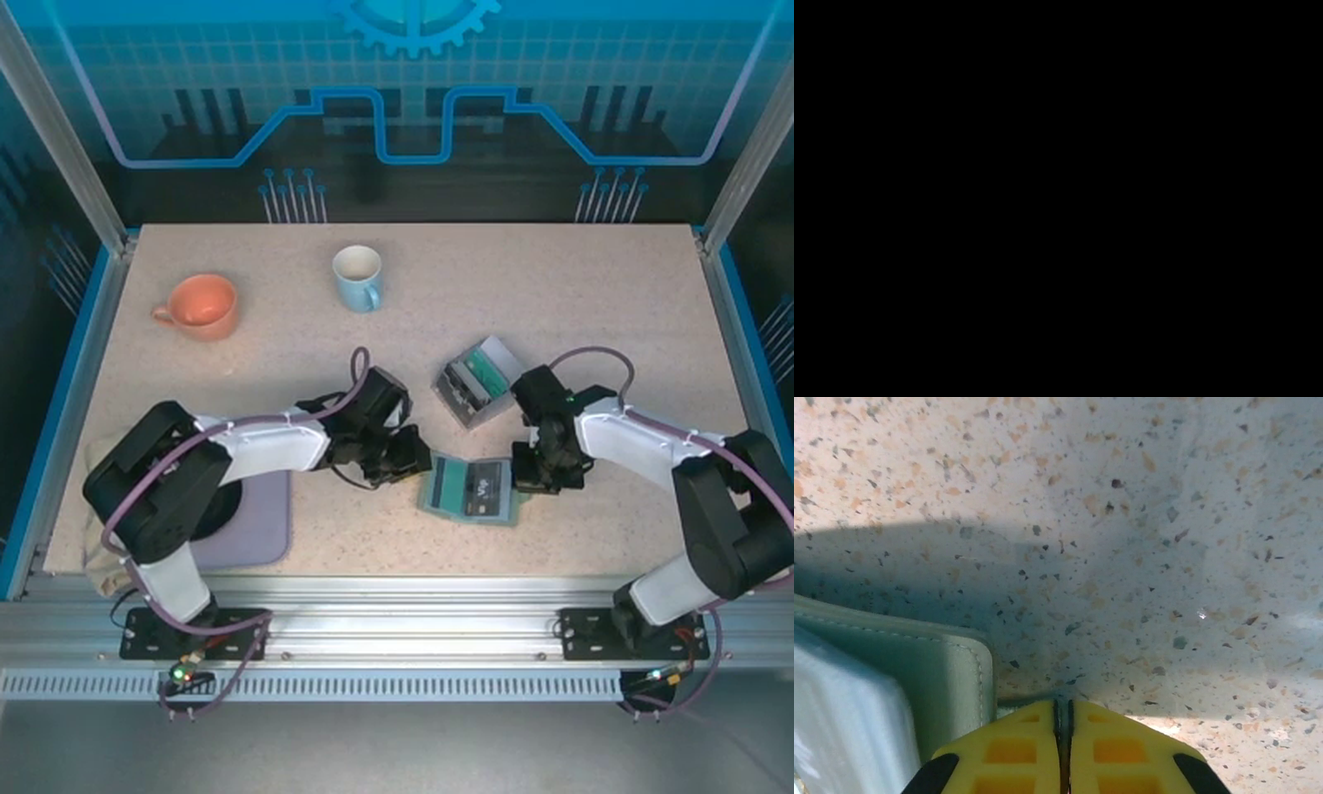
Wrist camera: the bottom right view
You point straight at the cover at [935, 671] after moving 35 mm left and 15 mm up.
